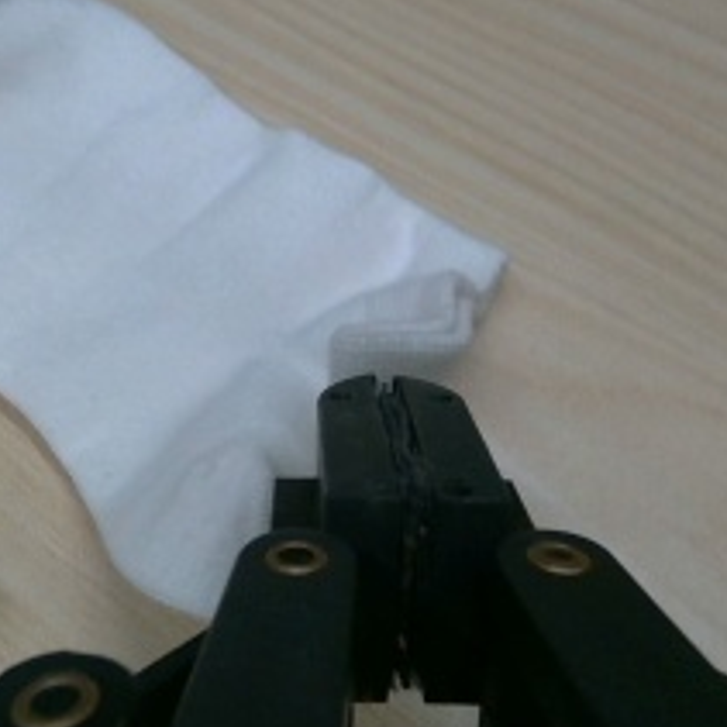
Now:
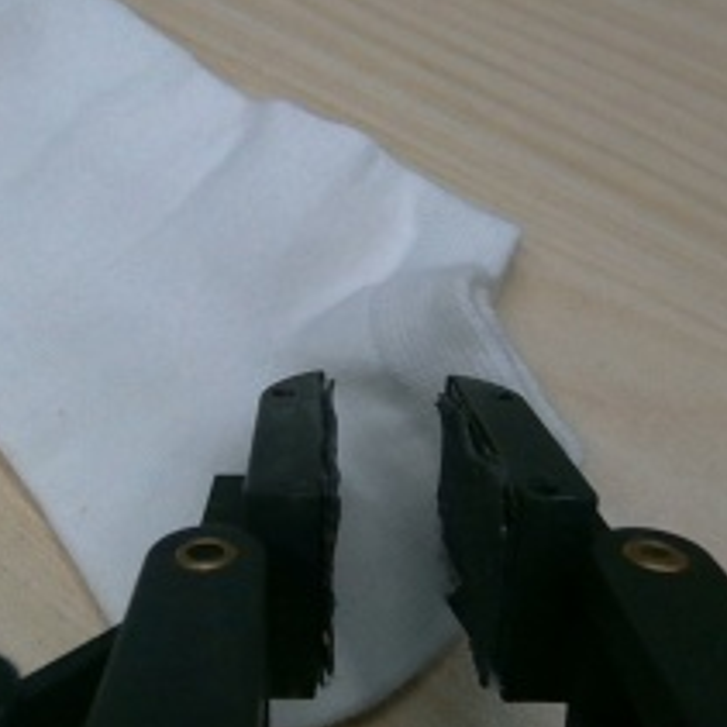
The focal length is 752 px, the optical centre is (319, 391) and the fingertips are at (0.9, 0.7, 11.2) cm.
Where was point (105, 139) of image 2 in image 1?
[131, 153]
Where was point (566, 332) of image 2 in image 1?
[504, 321]
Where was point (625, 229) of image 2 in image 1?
[559, 232]
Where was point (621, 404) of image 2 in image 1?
[548, 384]
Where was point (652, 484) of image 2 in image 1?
[571, 452]
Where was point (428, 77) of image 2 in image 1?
[392, 92]
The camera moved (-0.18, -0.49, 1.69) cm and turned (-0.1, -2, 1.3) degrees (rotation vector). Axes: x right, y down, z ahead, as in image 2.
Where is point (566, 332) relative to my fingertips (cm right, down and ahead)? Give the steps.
Match in image 1: (504, 321)
Lens distortion: small
With the camera's turn undone = (504, 321) rotated by (0.1, 2, -1.3) degrees = (530, 315)
Parallax in x = 530 - 566 = -36 px
Pixels from centre = 530 - 319 = 211 px
Depth = (focal length * move right - pixels from centre * move ahead) / parallax = (752 * (-0.18) - 211 * 1.69) / (-36) = (-135.36 - 356.59) / (-36) = -491.95 / (-36) = 13.7 cm
Right of the camera = (x - centre x) * depth / focal length = (566 - 319) * 13.7 / 752 = 4.5 cm
Down from the camera = (y - centre y) * depth / focal length = (332 - 391) * 13.7 / 752 = -1.1 cm
Offset = (right, down, depth) - fingertips = (4.5, -1.1, 13.7) - (0.9, 0.7, 11.2) = (3.6, -1.8, 2.5) cm
Between the fingers? no
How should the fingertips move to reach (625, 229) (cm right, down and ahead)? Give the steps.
Match in image 1: (559, 232)
Lens distortion: small
With the camera's turn undone = (559, 232) rotated by (0.1, 2, -1.3) degrees = (585, 223)
Parallax in x = 585 - 625 = -40 px
Pixels from centre = 585 - 319 = 266 px
Depth = (focal length * move right - pixels from centre * move ahead) / parallax = (752 * (-0.18) - 266 * 1.69) / (-40) = (-135.36 - 449.54) / (-40) = -584.9 / (-40) = 14.6 cm
Right of the camera = (x - centre x) * depth / focal length = (625 - 319) * 14.6 / 752 = 5.9 cm
Down from the camera = (y - centre y) * depth / focal length = (229 - 391) * 14.6 / 752 = -3.1 cm
Offset = (right, down, depth) - fingertips = (5.9, -3.1, 14.6) - (0.9, 0.7, 11.2) = (5.0, -3.8, 3.4) cm
Between the fingers? no
